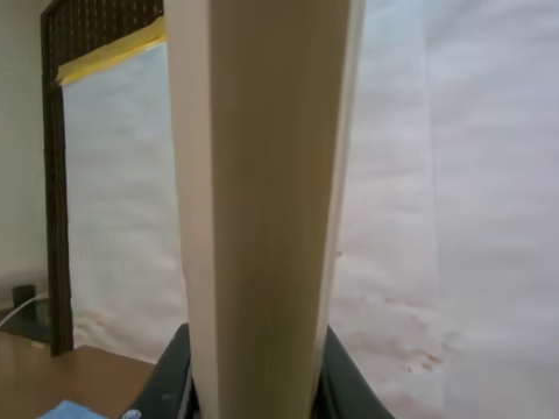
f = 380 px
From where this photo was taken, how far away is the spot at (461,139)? From the look of it, the spot at (461,139) is 507 millimetres from the camera.
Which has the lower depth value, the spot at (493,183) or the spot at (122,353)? Out of the spot at (493,183) and the spot at (122,353), closest to the camera is the spot at (493,183).
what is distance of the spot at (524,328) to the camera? Looking through the camera, the spot at (524,328) is about 480 millimetres away.
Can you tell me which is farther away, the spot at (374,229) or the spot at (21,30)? Of the spot at (374,229) and the spot at (21,30), the one sitting further away is the spot at (21,30).
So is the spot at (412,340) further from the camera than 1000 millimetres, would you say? no
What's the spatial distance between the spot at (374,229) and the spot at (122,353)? Measured point to point, the spot at (374,229) and the spot at (122,353) are 646 millimetres apart.
